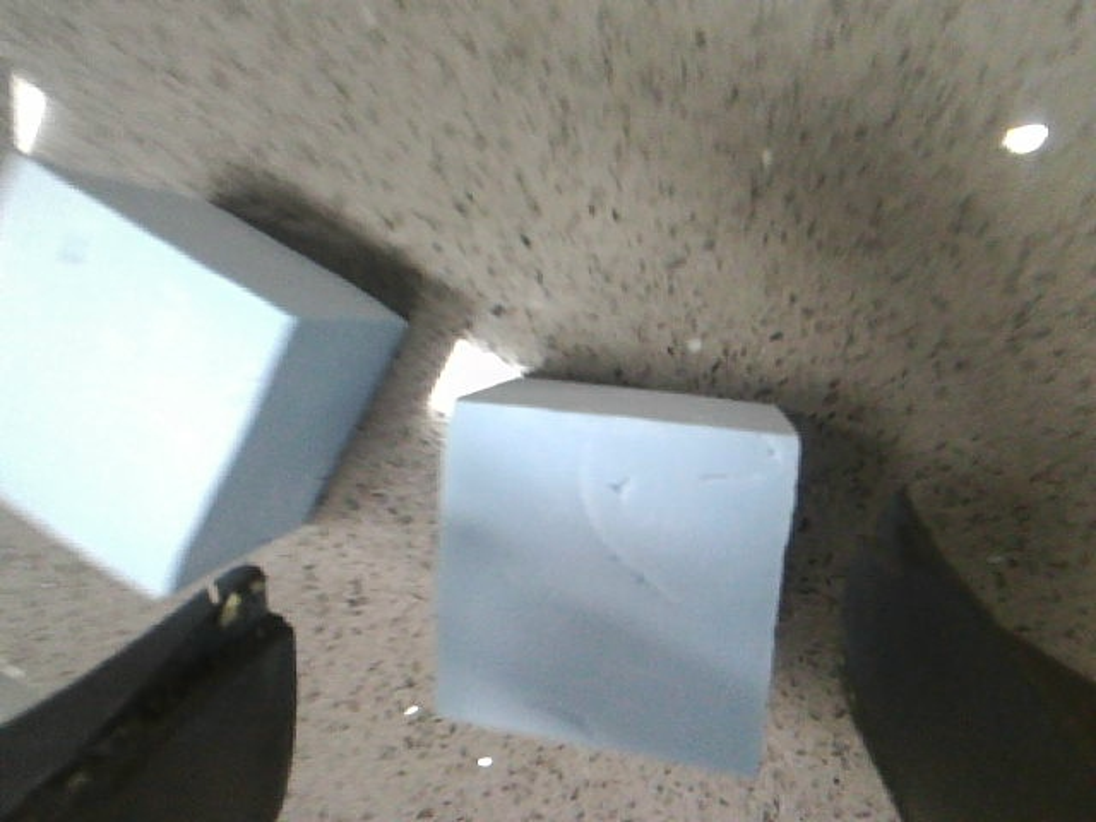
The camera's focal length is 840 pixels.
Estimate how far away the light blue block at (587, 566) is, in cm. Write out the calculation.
Real size ~ 5.7 cm
Edges: (443, 547), (777, 592)
Size in the image = sqrt((777 - 443)**2 + (592 - 547)**2) = 337 px
Depth = focal length * real size / size in the image = 840 * 5.7 / 337 = 14.2 cm
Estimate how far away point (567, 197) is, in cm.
19.5
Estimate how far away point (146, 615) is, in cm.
22.7
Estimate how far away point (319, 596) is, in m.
0.216
